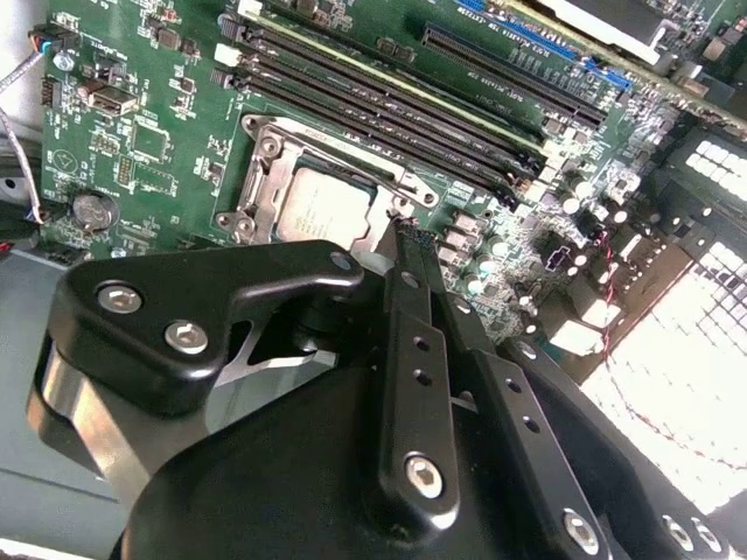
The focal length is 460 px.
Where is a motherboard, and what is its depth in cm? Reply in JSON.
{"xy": [507, 125], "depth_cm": 21.2}
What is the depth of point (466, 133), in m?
0.215
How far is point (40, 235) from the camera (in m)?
0.261
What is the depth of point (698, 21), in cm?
19.0
